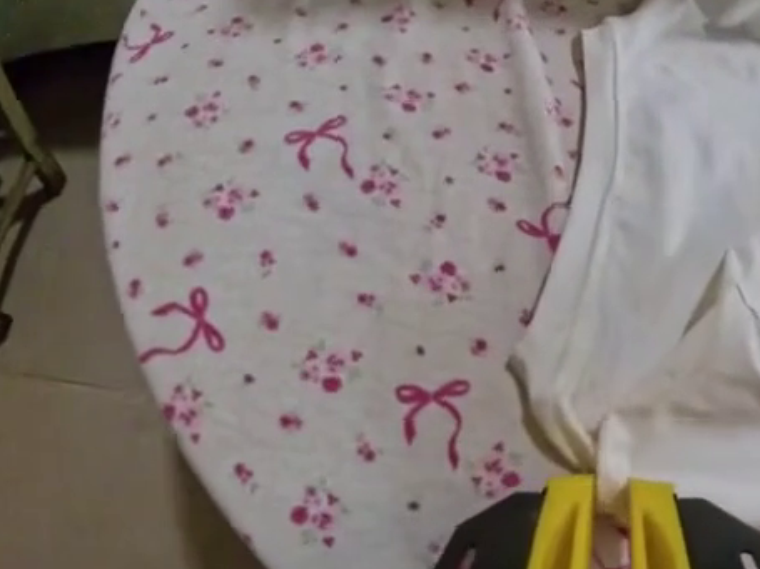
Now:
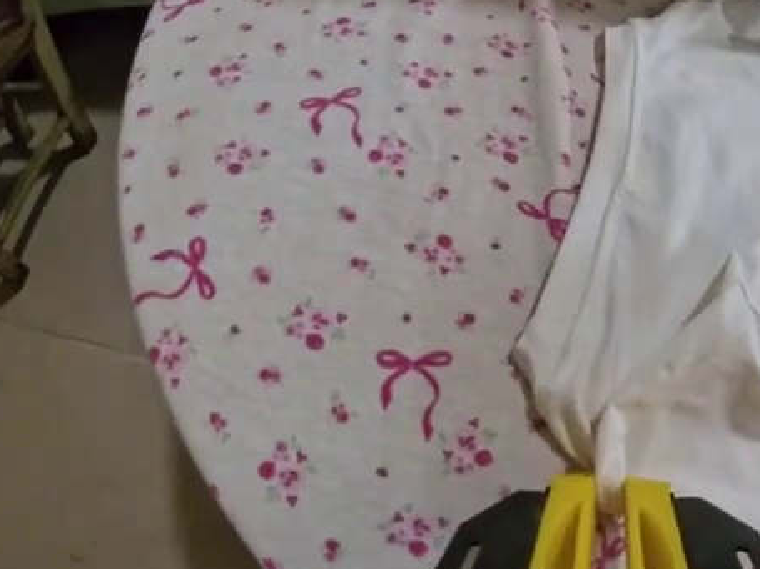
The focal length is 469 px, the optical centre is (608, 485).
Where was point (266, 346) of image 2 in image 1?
[283, 392]
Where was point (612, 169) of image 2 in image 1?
[601, 175]
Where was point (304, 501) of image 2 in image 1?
[341, 542]
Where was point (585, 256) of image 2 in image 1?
[578, 264]
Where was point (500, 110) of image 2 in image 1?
[488, 128]
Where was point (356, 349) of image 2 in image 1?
[374, 386]
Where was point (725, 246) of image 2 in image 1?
[720, 244]
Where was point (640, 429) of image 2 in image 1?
[643, 434]
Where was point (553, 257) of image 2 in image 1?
[548, 270]
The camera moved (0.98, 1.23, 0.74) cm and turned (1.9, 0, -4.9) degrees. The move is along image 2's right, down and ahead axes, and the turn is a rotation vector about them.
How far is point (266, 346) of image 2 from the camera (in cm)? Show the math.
Match in image 1: (283, 392)
Lens distortion: too large to triangulate
Estimated depth ≈ 15.0 cm
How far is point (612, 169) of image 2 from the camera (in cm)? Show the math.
Match in image 1: (601, 175)
Lens distortion: too large to triangulate
Estimated depth ≈ 21.4 cm
